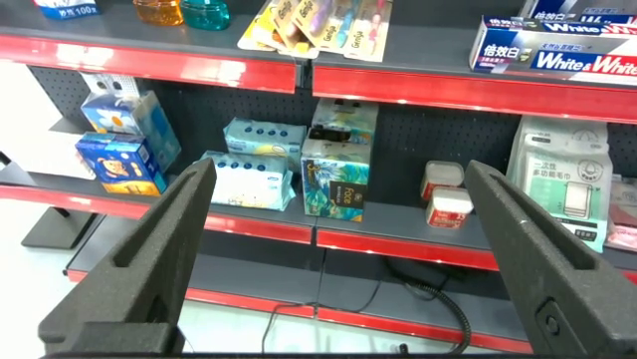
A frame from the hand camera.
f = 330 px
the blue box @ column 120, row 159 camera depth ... 69.0 cm
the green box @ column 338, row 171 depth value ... 62.5 cm
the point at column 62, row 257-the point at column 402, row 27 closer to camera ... the point at column 402, row 27
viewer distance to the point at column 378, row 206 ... 77.3 cm
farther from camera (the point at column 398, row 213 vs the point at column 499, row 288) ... the point at column 499, row 288
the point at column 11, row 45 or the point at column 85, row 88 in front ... the point at column 11, row 45
